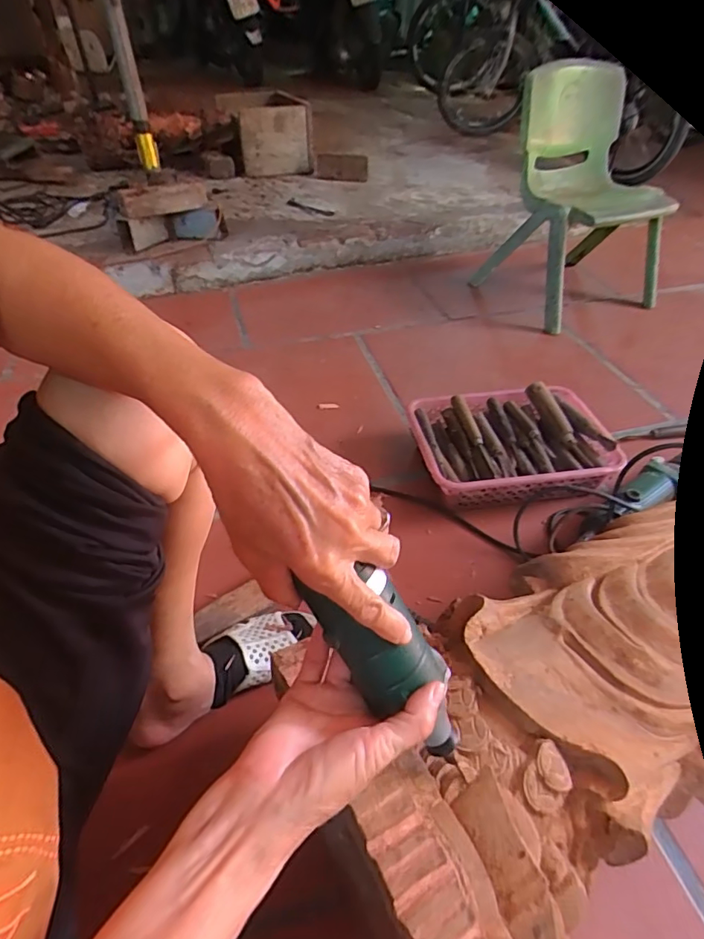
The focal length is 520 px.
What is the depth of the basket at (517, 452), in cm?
89.7
